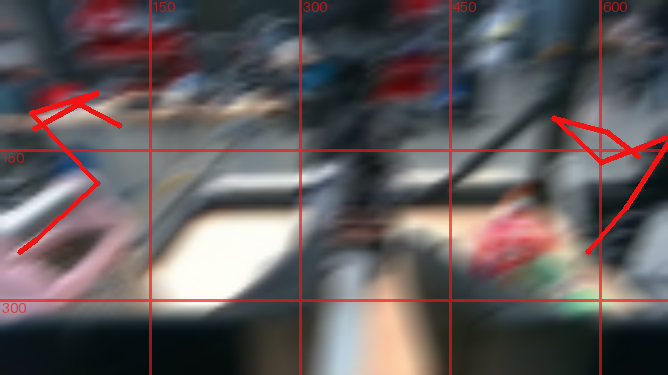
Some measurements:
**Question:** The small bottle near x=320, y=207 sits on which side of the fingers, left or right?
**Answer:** left

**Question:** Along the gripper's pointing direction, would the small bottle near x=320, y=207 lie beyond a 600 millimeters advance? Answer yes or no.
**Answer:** no

